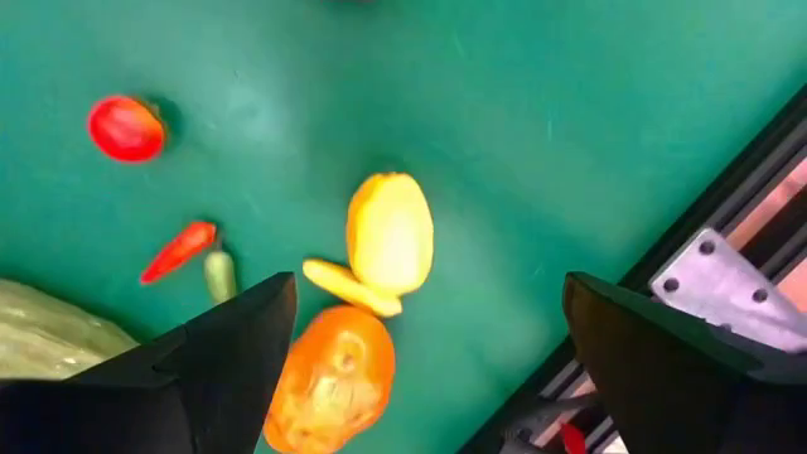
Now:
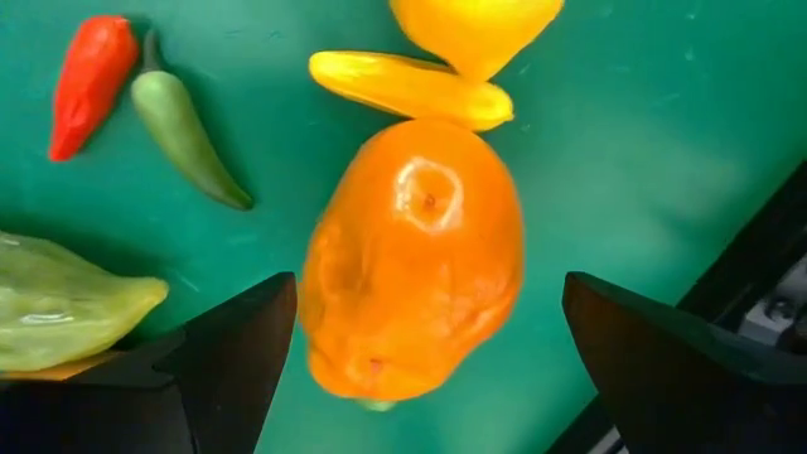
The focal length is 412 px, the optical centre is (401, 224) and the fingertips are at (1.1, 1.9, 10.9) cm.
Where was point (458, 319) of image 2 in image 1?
[349, 417]
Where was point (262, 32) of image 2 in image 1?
[283, 242]
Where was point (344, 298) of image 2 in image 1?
[297, 398]
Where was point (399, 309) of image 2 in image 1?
[324, 409]
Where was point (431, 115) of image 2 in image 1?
[360, 304]
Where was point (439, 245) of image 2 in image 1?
[348, 381]
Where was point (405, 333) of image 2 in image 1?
[325, 421]
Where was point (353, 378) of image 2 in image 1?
[289, 441]
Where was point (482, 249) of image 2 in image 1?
[369, 385]
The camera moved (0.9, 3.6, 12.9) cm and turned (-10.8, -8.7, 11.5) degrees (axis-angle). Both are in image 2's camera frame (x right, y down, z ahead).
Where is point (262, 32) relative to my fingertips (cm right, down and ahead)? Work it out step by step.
Match in image 1: (283, 242)
Lens distortion: small
Corrected for the turn = (283, 242) rotated by (10.8, 8.7, -11.5) degrees = (346, 181)
Shift in y = 181 − 32 = 149 px
Pixels from centre = 181 − 224 = -43 px
Depth = (focal length × move down − pixels from centre × move ahead) ÷ shift = (412 × 3.6 − (-43) × 12.9) ÷ 149 = (1483.2 − (-554.7)) ÷ 149 = 2037.9 ÷ 149 = 13.7 cm
Right of the camera = (x − centre x) × depth ÷ focal length = (262 − 401) × 13.7 ÷ 412 = -4.6 cm
Down from the camera = (y − centre y) × depth ÷ focal length = (32 − 224) × 13.7 ÷ 412 = -6.4 cm
Offset = (right, down, depth) − fingertips = (-4.6, -6.4, 13.7) − (1.1, 1.9, 10.9) = (-5.7, -8.3, 2.8) cm
Is that point where the fingertips would close? no
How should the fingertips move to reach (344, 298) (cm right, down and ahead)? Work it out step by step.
Match in image 1: (297, 398)
Lens distortion: small
Corrected for the turn = (297, 398) rotated by (10.8, 8.7, -11.5) degrees = (392, 320)
Shift in x = 392 − 344 = 48 px
Pixels from centre = 392 − 401 = -9 px
Depth = (focal length × move right − pixels from centre × move ahead) ÷ shift = (412 × 0.9 − (-9) × 12.9) ÷ 48 = (370.8 − (-116.1)) ÷ 48 = 486.9 ÷ 48 = 10.1 cm
Right of the camera = (x − centre x) × depth ÷ focal length = (344 − 401) × 10.1 ÷ 412 = -1.4 cm
Down from the camera = (y − centre y) × depth ÷ focal length = (298 − 224) × 10.1 ÷ 412 = 1.8 cm
Offset = (right, down, depth) − fingertips = (-1.4, 1.8, 10.1) − (1.1, 1.9, 10.9) = (-2.5, -0.1, -0.8) cm
Is that point where the fingertips would close? maybe
